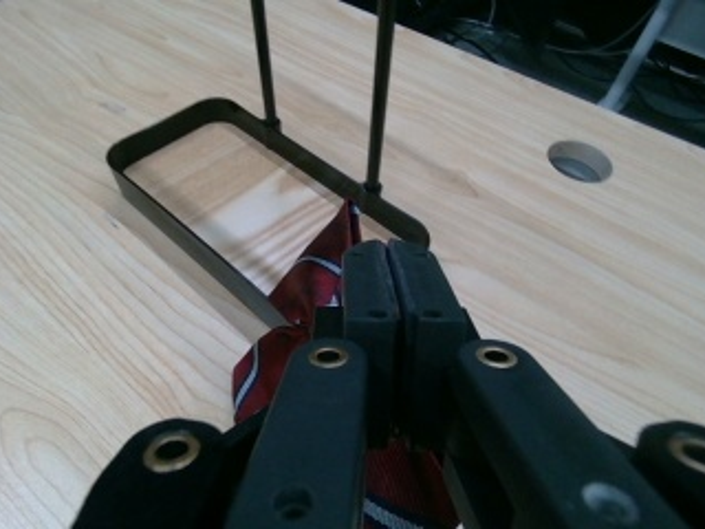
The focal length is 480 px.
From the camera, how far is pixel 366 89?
0.41 metres

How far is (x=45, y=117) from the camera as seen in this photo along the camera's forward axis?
36.4 centimetres

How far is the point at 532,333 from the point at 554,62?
1.74m

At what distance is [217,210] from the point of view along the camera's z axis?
303mm

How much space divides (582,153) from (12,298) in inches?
16.22

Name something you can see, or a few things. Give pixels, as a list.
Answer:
- red fabric [305, 289]

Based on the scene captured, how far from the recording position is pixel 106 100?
0.38 metres

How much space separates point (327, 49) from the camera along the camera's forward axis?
452 millimetres

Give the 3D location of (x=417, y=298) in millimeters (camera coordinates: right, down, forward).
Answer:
(12, 6, 86)

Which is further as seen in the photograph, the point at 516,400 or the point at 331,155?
the point at 331,155

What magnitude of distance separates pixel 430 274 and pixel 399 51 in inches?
16.34

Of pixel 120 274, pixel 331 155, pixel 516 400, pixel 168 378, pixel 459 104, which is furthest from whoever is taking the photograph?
pixel 459 104

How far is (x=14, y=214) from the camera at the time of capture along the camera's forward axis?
0.30m

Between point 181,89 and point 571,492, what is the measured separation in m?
0.42

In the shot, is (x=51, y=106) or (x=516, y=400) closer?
(x=516, y=400)

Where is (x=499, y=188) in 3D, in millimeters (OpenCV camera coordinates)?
(105, -55, 347)

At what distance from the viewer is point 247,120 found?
0.34m

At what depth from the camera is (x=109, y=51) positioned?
428 millimetres
